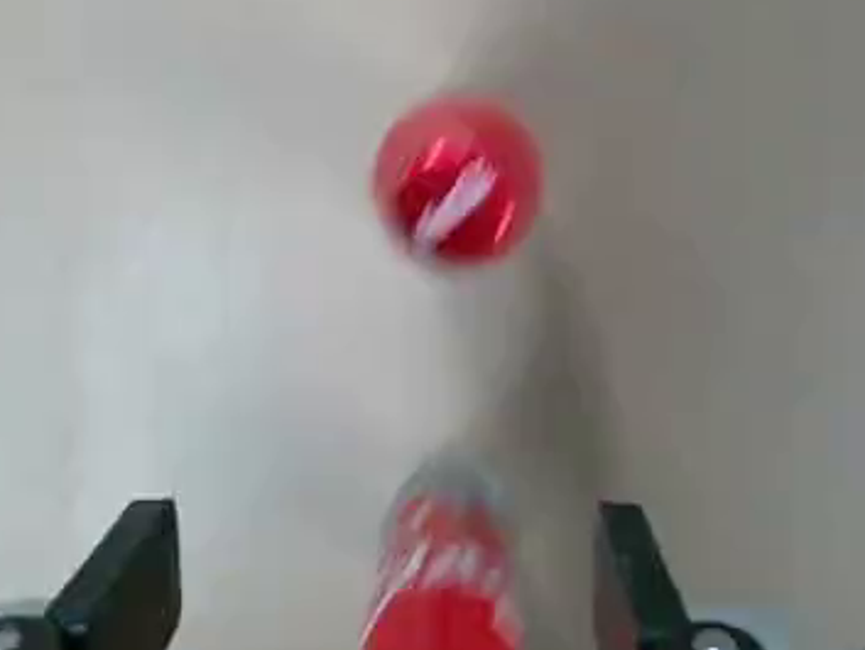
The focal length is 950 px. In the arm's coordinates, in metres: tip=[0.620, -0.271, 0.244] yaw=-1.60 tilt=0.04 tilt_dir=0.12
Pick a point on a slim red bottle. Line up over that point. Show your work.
Slim red bottle: pixel (439, 646)
Spot straight below the gripper: (433, 300)
Error right in the image ≈ 0.005 m
Error up in the image ≈ -0.075 m
Image right, in the arm's axes = (cos(yaw), sin(yaw)) = (cos(-1.60), sin(-1.60)) = (-0.029, -1.000)
Image up, in the arm's axes = (-sin(yaw), cos(yaw)) = (1.000, -0.029)
Move = error right × image right + error up × image up = 0.005 × (-0.029, -1.000) + (-0.075) × (1.000, -0.029) = (-0.075, -0.003) m
Target = tip + move = (0.620, -0.271) + (-0.075, -0.003) = (0.545, -0.274) m
Length of the move = √((-0.075)² + (-0.003)²) = 0.075 m
Already lined up (within 0.02 m)? 0.075 ≥ 0.02, so no
